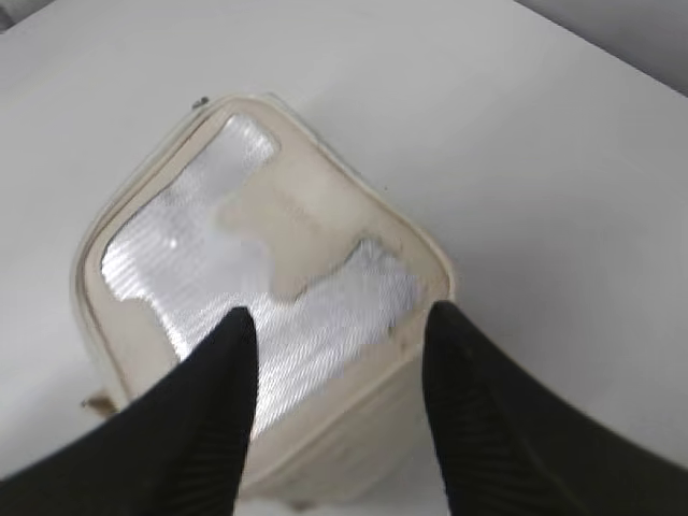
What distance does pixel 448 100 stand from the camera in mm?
457

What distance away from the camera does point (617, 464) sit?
0.207 feet

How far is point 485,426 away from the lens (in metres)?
0.079

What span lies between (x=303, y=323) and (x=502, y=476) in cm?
18.1

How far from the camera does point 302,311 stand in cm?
25.0

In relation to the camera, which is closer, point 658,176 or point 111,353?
point 111,353

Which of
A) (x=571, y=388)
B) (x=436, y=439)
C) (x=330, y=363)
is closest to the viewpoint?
(x=436, y=439)

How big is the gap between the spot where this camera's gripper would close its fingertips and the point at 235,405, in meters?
0.029

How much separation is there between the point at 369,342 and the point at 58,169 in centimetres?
44.2

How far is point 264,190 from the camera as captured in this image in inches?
11.37

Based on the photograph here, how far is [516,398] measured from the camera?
8.0 cm

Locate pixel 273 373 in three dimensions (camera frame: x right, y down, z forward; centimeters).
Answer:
(-3.3, 6.1, 23.7)

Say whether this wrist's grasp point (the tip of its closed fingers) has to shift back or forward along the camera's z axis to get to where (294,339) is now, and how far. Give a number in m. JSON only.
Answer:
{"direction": "forward", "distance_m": 0.123}

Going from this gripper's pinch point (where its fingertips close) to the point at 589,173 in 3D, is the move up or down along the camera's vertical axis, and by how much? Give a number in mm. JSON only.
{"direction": "up", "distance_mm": 73}

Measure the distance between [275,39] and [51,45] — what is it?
0.307m

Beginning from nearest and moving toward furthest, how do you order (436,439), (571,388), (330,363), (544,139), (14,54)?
(436,439) < (330,363) < (571,388) < (544,139) < (14,54)

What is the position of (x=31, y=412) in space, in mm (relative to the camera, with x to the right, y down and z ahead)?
(-238, 132, 403)

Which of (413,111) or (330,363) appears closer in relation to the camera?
(330,363)

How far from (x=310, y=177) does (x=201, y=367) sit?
0.647 ft

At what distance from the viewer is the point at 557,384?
0.321m

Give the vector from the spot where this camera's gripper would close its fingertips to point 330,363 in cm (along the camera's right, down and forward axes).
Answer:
(-0.6, 3.0, 11.1)

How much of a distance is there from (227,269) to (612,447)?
0.229 meters

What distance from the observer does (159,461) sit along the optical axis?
2.59 inches

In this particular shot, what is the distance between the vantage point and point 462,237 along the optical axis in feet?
1.271

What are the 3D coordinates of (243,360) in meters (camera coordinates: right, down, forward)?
(-0.021, 0.024, 0.106)

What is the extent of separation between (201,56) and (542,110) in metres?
0.357

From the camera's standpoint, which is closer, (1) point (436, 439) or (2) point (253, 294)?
(1) point (436, 439)
